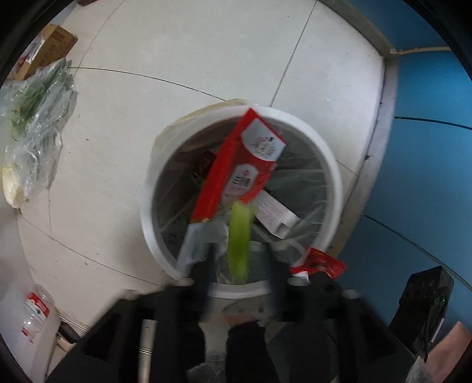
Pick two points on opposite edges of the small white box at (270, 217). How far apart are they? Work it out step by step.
Physical size ~ 4.6 cm
Edges: (264, 226), (281, 204)
Size in pixels = sqrt((281 - 264)**2 + (226 - 204)**2) = 28 px
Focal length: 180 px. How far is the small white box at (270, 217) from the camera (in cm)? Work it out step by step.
Depth = focal length * physical size / size in pixels = 180 * 4.6 / 28 = 29.6 cm
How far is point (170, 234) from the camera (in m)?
0.208
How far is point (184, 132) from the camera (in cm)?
15.5
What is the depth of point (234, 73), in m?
0.362
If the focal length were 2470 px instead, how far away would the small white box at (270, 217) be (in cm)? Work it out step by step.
Depth = focal length * physical size / size in pixels = 2470 * 4.6 / 28 = 405.8 cm
